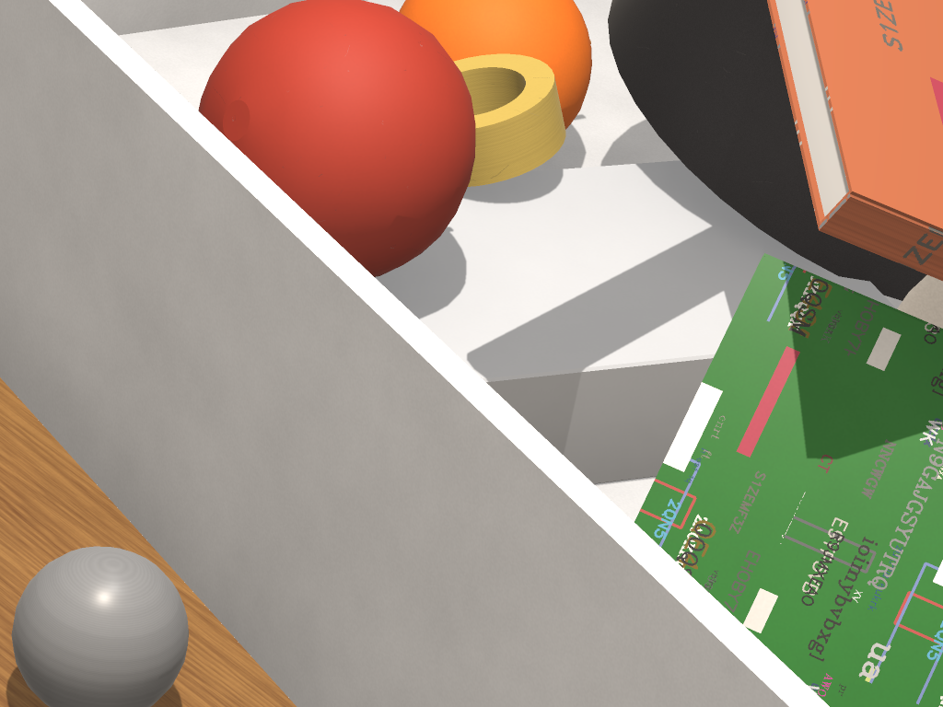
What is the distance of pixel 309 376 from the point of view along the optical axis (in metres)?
0.877

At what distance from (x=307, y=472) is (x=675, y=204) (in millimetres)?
233

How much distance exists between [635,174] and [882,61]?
0.202m

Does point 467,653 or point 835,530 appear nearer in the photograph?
point 467,653

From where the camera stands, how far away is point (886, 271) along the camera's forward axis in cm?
106.2

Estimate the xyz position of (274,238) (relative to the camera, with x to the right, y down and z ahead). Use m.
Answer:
(-0.049, -0.029, 0.879)

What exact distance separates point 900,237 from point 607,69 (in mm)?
391

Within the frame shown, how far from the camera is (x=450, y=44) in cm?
112.5

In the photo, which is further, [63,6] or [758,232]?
[758,232]

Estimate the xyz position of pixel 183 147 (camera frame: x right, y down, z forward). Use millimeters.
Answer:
(-74, -53, 907)

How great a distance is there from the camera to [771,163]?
3.447ft

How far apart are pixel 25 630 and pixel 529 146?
0.845 feet

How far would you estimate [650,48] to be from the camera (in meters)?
1.077

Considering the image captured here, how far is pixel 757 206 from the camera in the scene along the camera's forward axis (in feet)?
3.471

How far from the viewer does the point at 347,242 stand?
963mm

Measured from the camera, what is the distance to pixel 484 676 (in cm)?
83.8

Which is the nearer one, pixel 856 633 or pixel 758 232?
pixel 856 633
